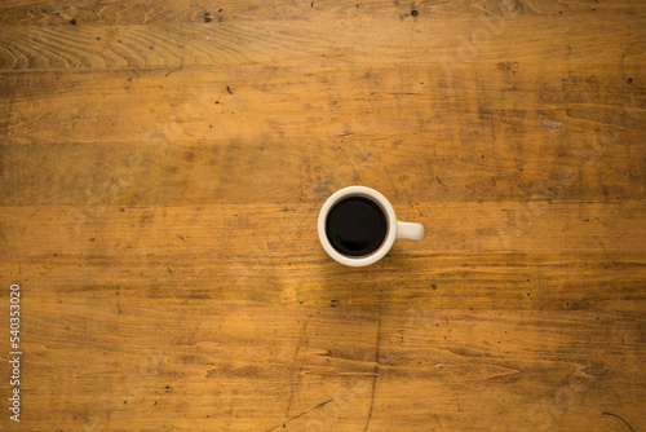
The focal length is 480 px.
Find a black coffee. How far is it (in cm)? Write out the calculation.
Location: (355, 226)
Edge pixels: (326, 229), (386, 224)
Apparent size = sqrt((386 - 326)^2 + (229 - 224)^2) = 60 px
Actual size ≈ 6.7 cm
Distance = focal length * actual size / apparent size = 480 * 6.7 / 60 = 53.6 cm
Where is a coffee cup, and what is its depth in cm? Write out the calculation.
Location: (361, 226)
Edge pixels: (318, 223), (423, 232)
Apparent size = sqrt((423 - 318)^2 + (232 - 223)^2) = 105 px
Actual size ≈ 11.5 cm
Distance = focal length * actual size / apparent size = 480 * 11.5 / 105 = 52.6 cm
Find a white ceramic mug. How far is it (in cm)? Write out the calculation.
Location: (389, 223)
Edge pixels: (319, 220), (423, 233)
Apparent size = sqrt((423 - 319)^2 + (233 - 220)^2) = 105 px
Actual size ≈ 10.8 cm
Distance = focal length * actual size / apparent size = 480 * 10.8 / 105 = 49.4 cm
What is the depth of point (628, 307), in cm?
56.0
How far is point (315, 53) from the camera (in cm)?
59.2
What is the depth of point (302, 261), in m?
0.567
